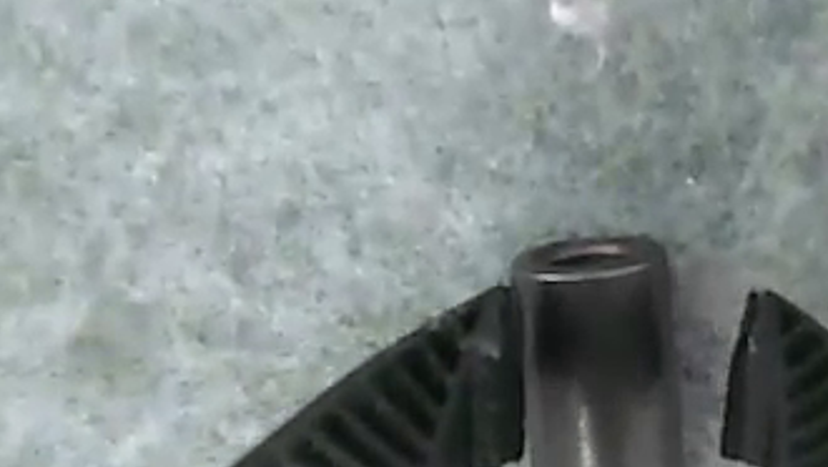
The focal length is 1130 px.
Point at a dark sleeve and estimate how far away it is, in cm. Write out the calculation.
Location: (598, 400)
Edges: (525, 407), (677, 395)
Size in pixels = √((677 - 525)² + (407 - 395)²) = 152 px
Actual size ≈ 1.7 cm
Depth = focal length · actual size / size in pixels = 1130 · 1.7 / 152 = 12.6 cm
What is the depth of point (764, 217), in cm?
13.3
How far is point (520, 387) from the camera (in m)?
0.120
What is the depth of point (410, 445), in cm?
10.2
